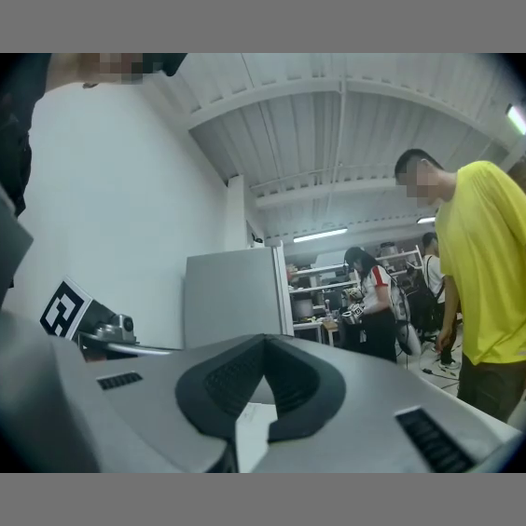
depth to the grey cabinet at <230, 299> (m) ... 0.67
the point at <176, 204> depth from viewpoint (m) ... 0.85
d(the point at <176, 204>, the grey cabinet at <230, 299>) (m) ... 0.76
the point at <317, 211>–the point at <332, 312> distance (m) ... 2.04
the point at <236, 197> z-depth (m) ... 1.65
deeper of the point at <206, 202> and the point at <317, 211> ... point at <317, 211>
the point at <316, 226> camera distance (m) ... 3.29
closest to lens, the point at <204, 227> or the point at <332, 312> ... point at <204, 227>
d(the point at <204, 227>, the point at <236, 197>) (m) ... 0.73
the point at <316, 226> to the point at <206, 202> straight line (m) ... 2.79
